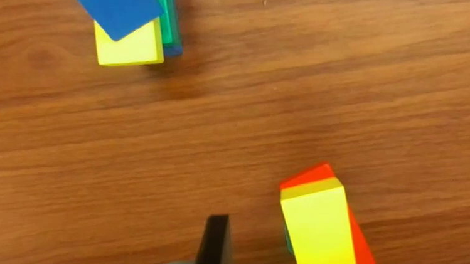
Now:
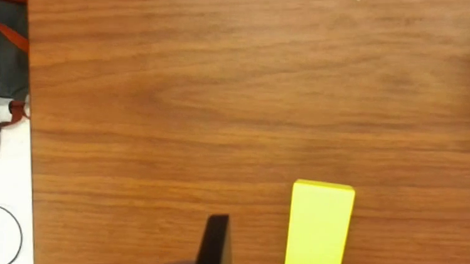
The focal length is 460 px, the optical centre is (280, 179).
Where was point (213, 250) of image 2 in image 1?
on the gripper
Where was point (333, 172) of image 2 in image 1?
[10, 140]
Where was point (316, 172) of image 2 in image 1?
out of view
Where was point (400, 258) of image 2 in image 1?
[78, 202]
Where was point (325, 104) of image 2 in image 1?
out of view
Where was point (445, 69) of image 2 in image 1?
[76, 43]
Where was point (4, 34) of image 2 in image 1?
out of view
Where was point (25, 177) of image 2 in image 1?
out of view
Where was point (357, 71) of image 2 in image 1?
[7, 53]
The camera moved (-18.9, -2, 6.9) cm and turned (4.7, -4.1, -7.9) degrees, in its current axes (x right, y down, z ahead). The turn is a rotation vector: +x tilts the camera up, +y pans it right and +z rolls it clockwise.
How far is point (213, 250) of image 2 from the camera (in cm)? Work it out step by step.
Same point in image 1: it moves with the camera, so can't triangulate
Depth by eye ~ 12.8 cm
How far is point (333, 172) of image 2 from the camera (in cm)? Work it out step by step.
Same point in image 1: (10, 140)
Lens distortion: small
With the camera's turn undone = (10, 140) rotated by (-4.7, 4.1, 7.9) degrees = (59, 146)
Shift in x = 59 - 333 = -274 px
Pixels from centre = 59 - 280 = -221 px
Depth = (focal length * move right - pixels from centre * move ahead) / shift = (460 * (-18.9) - (-221) * 6.9) / (-274) = (-8694 - (-1524.9)) / (-274) = -7169.1 / (-274) = 26.2 cm
